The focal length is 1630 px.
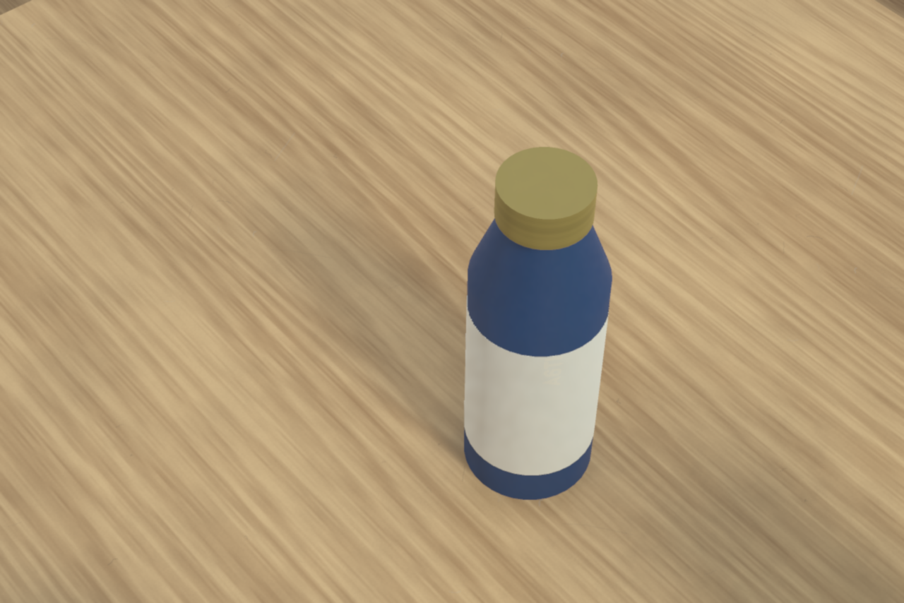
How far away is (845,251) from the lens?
2.099ft

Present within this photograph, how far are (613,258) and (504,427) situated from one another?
0.415 feet

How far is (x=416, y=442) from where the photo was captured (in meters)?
0.58

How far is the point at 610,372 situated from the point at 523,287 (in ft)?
0.40

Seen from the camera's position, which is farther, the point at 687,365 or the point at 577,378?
the point at 687,365

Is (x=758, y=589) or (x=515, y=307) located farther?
(x=758, y=589)

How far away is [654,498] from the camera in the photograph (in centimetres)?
56.3

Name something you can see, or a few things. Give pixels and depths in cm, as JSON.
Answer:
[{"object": "bottle", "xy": [536, 327], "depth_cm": 49.3}]

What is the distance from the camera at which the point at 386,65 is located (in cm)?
71.0

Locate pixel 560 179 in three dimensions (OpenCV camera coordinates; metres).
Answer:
(0.032, -0.036, 0.478)

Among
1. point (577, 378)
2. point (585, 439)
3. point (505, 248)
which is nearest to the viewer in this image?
point (505, 248)

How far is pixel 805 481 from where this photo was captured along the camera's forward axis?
568mm

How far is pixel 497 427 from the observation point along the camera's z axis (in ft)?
1.76

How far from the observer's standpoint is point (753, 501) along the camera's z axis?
56.2 cm

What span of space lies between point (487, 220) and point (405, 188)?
3.8 centimetres

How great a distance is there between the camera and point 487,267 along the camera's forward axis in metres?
0.49

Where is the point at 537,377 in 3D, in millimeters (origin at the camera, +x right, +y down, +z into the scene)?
(27, 24, 510)

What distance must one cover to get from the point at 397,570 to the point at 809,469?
149 millimetres
